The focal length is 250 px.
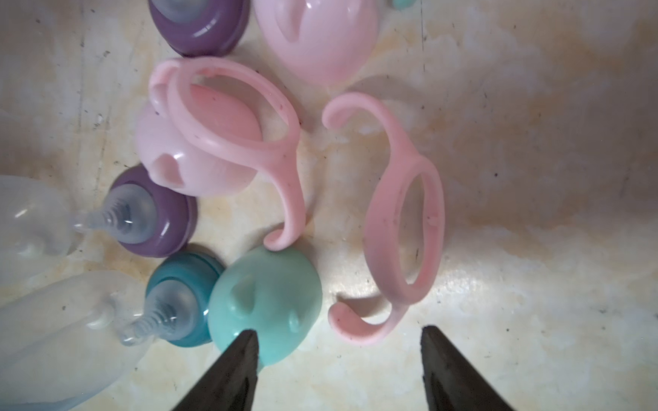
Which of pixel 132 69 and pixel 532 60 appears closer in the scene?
pixel 532 60

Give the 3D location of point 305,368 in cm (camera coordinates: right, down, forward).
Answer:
(-1.7, 11.2, 18.8)

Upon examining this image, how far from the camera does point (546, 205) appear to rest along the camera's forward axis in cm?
14.1

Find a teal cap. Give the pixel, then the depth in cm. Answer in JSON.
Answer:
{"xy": [266, 300], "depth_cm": 14.0}

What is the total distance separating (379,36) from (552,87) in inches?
3.96

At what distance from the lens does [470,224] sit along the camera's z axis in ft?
0.497

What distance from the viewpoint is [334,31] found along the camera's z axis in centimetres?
12.9

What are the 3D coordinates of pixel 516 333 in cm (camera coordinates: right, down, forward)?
(11.4, 7.3, 15.0)

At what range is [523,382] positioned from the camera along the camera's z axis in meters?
0.151

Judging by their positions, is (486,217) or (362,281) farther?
(362,281)

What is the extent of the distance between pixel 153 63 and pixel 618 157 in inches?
12.09

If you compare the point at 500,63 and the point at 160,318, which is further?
the point at 160,318

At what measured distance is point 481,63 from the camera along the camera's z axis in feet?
0.467

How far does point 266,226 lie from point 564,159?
186 mm

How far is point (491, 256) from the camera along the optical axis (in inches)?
5.91

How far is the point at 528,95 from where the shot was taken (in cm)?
13.9

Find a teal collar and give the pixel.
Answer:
[206, 317]

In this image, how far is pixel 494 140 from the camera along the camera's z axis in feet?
0.474

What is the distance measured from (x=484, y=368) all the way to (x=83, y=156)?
34.3 cm
